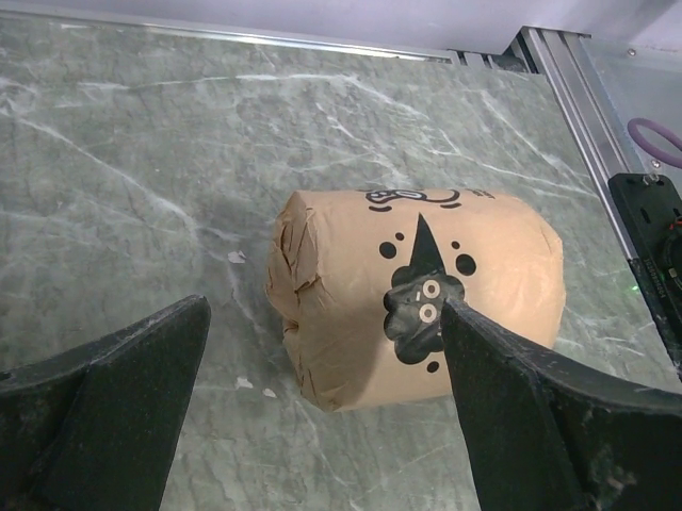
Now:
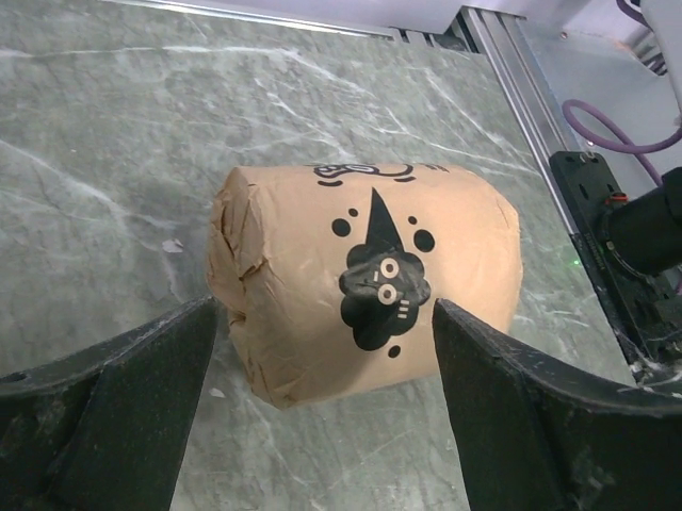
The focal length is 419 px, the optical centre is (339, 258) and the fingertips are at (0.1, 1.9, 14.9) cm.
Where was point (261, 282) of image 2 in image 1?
[314, 296]
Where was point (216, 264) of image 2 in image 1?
[275, 277]
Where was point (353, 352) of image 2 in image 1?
[394, 365]
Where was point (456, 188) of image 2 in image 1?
[500, 215]
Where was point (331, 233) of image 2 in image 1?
[379, 255]
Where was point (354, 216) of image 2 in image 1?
[400, 240]
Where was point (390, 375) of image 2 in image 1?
[429, 388]
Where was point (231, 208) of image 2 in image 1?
[291, 228]
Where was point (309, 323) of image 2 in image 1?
[355, 335]
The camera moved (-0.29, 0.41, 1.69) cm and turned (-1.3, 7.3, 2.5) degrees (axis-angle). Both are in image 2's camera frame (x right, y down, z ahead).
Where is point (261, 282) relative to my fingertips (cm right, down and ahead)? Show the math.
Match in image 1: (314, 296)
Lens distortion: small
Corrected for the turn = (314, 296) rotated by (1.3, -7.3, -2.5) degrees = (261, 289)
Parallax in y = 289 − 282 = 7 px, too small to triangulate
Estimated depth ≈ 15.2 cm
Right of the camera = (x − centre x) × depth / focal length = (261 − 339) × 15.2 / 419 = -2.8 cm
Down from the camera = (y − centre y) × depth / focal length = (282 − 258) × 15.2 / 419 = 0.9 cm
From the fingertips = (right, down, depth) − fingertips = (-2.8, 0.9, 15.2) − (0.1, 1.9, 14.9) = (-2.9, -1.0, 0.3) cm
Between the fingers? maybe
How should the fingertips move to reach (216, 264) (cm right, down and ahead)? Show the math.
Match in image 1: (275, 277)
Lens distortion: small
Corrected for the turn = (275, 277) rotated by (1.3, -7.3, -2.5) degrees = (220, 272)
Parallax in y = 272 − 264 = 8 px, too small to triangulate
Estimated depth ≈ 19.6 cm
Right of the camera = (x − centre x) × depth / focal length = (216 − 339) × 19.6 / 419 = -5.8 cm
Down from the camera = (y − centre y) × depth / focal length = (264 − 258) × 19.6 / 419 = 0.3 cm
From the fingertips = (right, down, depth) − fingertips = (-5.8, 0.3, 19.6) − (0.1, 1.9, 14.9) = (-5.9, -1.6, 4.7) cm
Between the fingers? no
